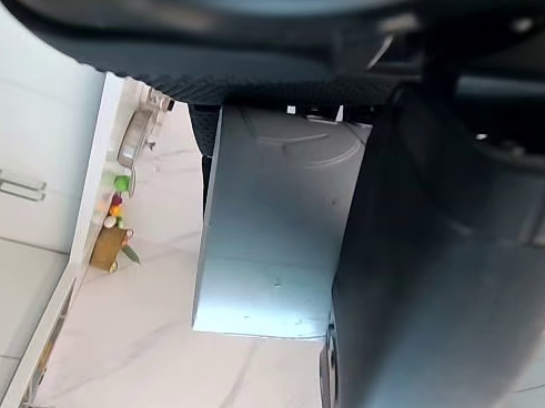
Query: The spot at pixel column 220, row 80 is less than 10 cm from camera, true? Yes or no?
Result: Yes
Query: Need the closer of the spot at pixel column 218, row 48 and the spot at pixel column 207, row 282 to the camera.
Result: The spot at pixel column 218, row 48
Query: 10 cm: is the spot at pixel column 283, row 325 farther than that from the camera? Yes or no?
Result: No
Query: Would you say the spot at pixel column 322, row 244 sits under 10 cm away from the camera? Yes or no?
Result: Yes
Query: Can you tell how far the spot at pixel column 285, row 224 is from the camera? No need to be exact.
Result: 8 cm
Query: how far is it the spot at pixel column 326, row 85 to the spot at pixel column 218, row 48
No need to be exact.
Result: 3 cm
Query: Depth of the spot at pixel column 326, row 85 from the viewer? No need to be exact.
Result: 7 cm
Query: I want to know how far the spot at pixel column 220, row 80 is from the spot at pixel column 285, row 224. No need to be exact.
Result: 4 cm
